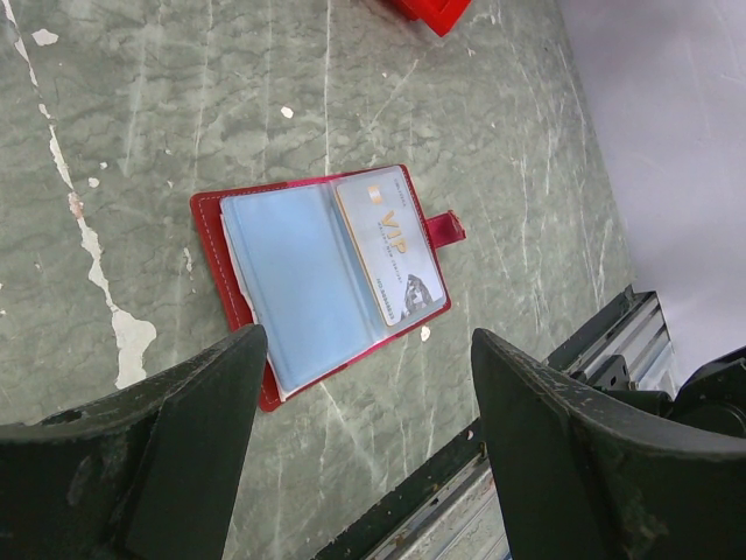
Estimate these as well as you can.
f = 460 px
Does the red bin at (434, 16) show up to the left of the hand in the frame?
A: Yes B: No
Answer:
B
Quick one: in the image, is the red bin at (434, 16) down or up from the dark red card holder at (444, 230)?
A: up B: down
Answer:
A
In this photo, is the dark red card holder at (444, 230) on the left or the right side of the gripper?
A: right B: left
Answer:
A
